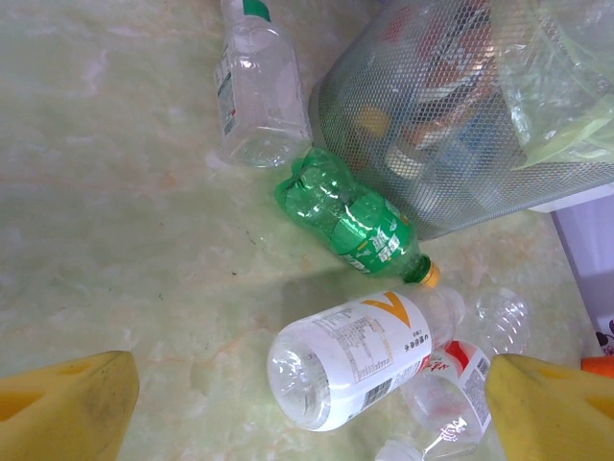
Scanning upward from the bottom edge of the image, which of the green bottle at (355, 216) or the white-labelled bottle at (355, 360) do you hit first? Answer: The white-labelled bottle
If the image were displayed upside down on a monitor, which of the small red-labelled bottle at (451, 385) or the green bottle at (355, 216) would a viewer see further up the screen? Answer: The small red-labelled bottle
To pass between the small red-labelled bottle at (451, 385) and the white-labelled bottle at (355, 360) without going around either, which side of the white-labelled bottle at (355, 360) should the fingers skim past, left or right? Answer: Right
Which is horizontally closer to the image's left edge, the white-labelled bottle at (355, 360) or the small red-labelled bottle at (451, 385)? Answer: The white-labelled bottle
